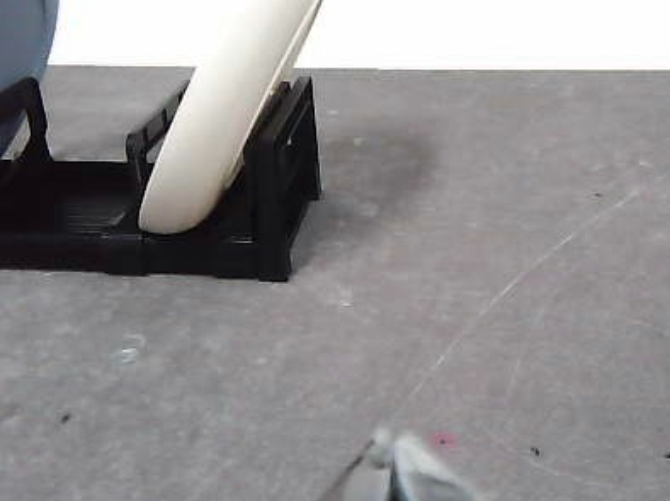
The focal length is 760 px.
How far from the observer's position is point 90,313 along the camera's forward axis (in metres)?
0.404

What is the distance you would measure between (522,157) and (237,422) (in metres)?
0.328

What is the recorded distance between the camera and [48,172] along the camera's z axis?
530 millimetres

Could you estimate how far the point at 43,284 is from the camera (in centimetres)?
43.2

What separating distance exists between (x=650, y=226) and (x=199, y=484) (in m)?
0.310

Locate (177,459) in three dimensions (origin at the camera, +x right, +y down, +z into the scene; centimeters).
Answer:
(-6.2, 8.3, 30.5)

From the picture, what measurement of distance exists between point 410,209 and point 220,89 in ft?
0.604

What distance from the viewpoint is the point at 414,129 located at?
0.619 metres

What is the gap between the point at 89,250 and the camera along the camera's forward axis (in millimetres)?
435

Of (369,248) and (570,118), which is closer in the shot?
(369,248)

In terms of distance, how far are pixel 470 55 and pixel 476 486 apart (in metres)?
0.562

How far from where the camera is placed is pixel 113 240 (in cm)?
43.0

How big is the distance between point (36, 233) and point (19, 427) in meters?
0.143

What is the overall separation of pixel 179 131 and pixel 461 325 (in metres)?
0.160

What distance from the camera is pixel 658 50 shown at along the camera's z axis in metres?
0.731

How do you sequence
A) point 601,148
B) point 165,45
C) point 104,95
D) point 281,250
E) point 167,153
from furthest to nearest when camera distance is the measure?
point 165,45 → point 104,95 → point 601,148 → point 281,250 → point 167,153

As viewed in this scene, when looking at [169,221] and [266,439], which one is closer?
[266,439]

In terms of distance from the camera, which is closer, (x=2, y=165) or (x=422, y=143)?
(x=2, y=165)

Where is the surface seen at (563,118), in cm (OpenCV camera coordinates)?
(18.7, -10.9, 62.7)

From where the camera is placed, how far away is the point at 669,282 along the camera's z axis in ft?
1.300

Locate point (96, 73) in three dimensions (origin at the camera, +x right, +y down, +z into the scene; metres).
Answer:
(-0.231, -0.171, 0.787)

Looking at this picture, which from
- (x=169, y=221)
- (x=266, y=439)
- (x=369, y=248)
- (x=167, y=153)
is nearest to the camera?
(x=266, y=439)

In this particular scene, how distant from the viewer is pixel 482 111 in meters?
0.649
